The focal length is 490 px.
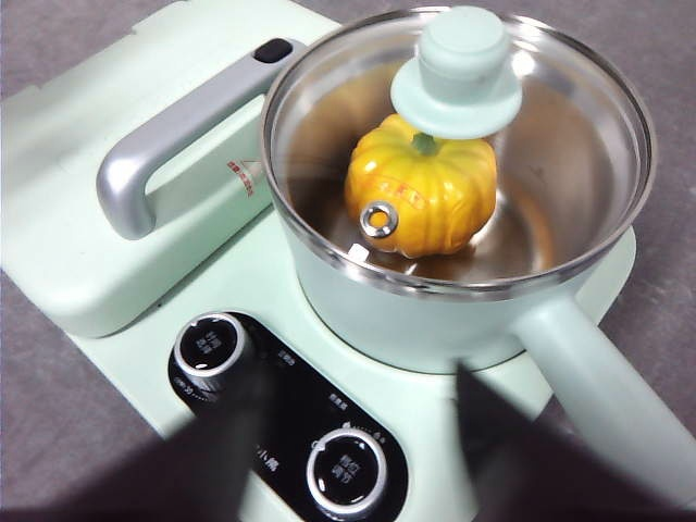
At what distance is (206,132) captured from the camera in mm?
242

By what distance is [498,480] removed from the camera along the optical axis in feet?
0.30

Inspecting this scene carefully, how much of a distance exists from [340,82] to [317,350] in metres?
0.14

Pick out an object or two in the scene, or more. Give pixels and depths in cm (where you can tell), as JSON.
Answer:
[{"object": "glass", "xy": [566, 163]}, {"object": "pumpkin", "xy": [435, 208], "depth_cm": 23.8}, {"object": "pot", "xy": [381, 315], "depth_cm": 19.4}]

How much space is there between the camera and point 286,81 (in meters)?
0.22

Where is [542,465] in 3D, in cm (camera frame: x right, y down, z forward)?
(2.8, 3.2, 7.6)

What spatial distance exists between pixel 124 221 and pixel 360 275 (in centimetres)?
13.1

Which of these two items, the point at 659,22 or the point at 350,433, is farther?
the point at 659,22

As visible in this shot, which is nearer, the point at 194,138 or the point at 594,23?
the point at 194,138

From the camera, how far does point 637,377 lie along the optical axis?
6.68 inches

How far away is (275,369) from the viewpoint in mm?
242

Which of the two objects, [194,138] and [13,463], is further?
[13,463]

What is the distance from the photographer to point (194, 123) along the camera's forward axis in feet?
0.78

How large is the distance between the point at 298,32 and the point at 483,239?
191 mm

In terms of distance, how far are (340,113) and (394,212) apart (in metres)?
0.06

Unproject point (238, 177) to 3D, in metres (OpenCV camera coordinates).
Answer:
(-0.065, -0.045, 0.270)

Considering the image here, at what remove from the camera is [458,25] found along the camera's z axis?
0.551 feet

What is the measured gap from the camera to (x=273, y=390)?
0.776 ft
